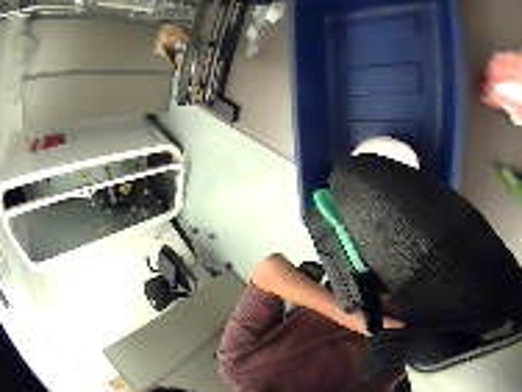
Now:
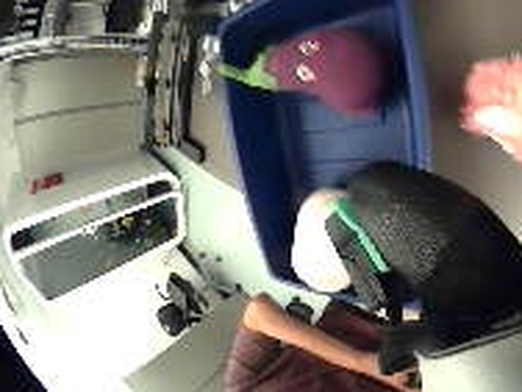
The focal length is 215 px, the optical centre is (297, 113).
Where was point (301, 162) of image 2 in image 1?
[343, 120]
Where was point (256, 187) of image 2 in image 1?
[306, 137]
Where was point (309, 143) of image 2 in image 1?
[352, 104]
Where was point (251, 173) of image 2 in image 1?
[303, 123]
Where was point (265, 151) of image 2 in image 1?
[315, 107]
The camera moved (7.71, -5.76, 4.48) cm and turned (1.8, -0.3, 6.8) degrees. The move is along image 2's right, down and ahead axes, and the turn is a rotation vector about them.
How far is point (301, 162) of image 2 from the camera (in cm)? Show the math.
In image 1: (343, 120)
Lens distortion: small
Without the rotation = (343, 120) rotated by (-1.8, 0.3, -6.8) degrees = (345, 121)
Shift in x = 345 - 301 = 44 px
Pixels from centre = 345 - 297 = 48 px
Depth = (focal length · move right - pixels from centre · move ahead) / shift = (215 · 7.71 - 48 · 4.48) / 44 = (1657.65 - 215.04) / 44 = 1442.61 / 44 = 32.8 cm
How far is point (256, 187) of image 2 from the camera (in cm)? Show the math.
In image 1: (306, 137)
Lens distortion: small
Without the rotation = (306, 137) rotated by (-1.8, 0.3, -6.8) degrees = (310, 143)
Shift in x = 310 - 256 = 54 px
Pixels from centre = 310 - 297 = 13 px
Depth = (focal length · move right - pixels from centre · move ahead) / shift = (215 · 7.71 - 13 · 4.48) / 54 = (1657.65 - 58.24) / 54 = 1599.41 / 54 = 29.6 cm
